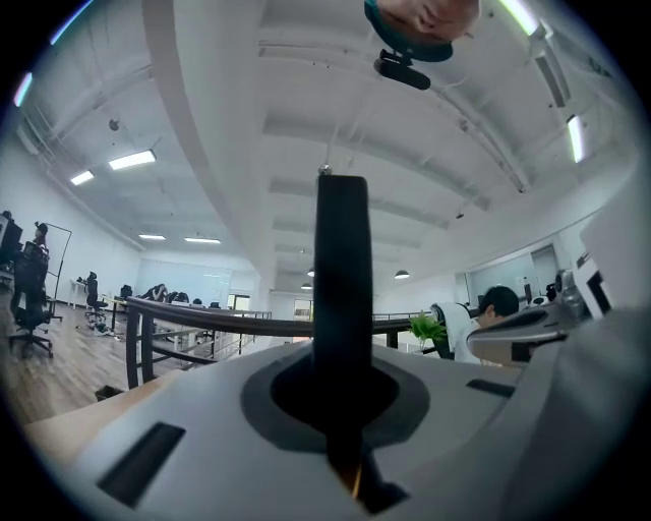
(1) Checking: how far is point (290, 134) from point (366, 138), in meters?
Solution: 1.239 meters.
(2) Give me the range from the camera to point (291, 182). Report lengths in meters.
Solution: 3.134 meters.
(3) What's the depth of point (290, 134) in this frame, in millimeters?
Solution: 1956 millimeters.
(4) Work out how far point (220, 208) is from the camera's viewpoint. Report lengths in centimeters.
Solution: 160.5 centimeters.
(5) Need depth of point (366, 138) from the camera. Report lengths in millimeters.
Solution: 2102 millimeters.
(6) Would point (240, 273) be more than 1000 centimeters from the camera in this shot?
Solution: No.
